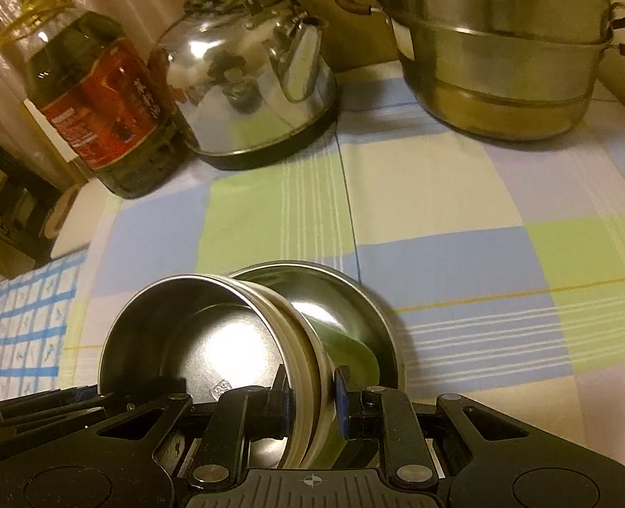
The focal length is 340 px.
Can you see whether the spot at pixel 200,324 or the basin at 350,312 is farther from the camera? the basin at 350,312
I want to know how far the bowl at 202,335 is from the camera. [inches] 6.6 inches
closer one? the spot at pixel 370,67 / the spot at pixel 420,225 the spot at pixel 420,225
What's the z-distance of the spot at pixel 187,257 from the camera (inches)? 15.3 inches
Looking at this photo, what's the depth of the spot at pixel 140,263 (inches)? 16.1 inches
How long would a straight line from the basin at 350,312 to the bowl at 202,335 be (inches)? 5.6 inches
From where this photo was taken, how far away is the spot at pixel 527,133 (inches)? 12.4 inches
